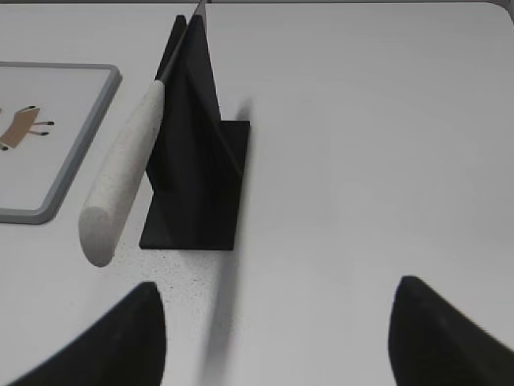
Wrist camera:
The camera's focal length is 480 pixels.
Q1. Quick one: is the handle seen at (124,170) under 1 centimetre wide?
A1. No

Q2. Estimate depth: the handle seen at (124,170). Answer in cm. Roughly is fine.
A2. 25 centimetres

